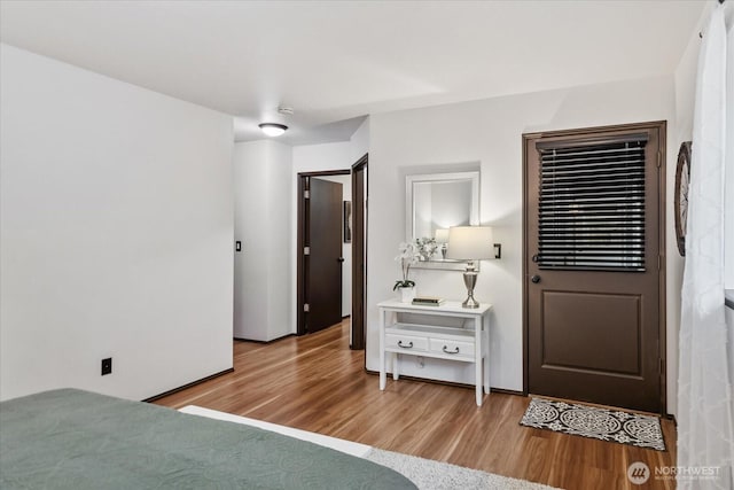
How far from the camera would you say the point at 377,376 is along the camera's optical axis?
419cm

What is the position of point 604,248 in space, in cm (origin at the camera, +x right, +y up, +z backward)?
(173, -2, -339)

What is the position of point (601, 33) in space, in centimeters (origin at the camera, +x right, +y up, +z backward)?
(130, 117, -259)

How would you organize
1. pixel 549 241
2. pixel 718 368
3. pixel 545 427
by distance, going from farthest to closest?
pixel 549 241, pixel 545 427, pixel 718 368

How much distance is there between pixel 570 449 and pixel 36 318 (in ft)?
10.8

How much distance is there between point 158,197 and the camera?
3.67 m

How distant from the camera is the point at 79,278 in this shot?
3115 millimetres

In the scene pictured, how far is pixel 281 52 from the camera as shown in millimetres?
2844

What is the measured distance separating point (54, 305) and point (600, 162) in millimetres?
3846

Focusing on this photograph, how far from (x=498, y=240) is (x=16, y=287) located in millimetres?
3288

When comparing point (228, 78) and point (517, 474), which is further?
point (228, 78)

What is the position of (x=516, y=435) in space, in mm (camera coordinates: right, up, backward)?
(930, -1183, -2906)

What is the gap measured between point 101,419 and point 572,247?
3.15 metres

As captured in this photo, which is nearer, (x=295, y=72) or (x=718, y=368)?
(x=718, y=368)

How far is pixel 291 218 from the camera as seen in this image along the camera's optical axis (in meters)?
5.92

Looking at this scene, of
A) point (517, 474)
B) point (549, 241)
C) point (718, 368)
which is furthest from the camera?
point (549, 241)

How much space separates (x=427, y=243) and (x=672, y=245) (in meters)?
1.74

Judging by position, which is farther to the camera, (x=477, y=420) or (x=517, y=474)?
(x=477, y=420)

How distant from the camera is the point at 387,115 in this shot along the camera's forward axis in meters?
4.22

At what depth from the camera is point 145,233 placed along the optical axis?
11.7ft

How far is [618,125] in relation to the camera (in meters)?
3.36

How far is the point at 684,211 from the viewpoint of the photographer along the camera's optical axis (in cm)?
266

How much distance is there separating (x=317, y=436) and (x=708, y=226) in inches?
83.6
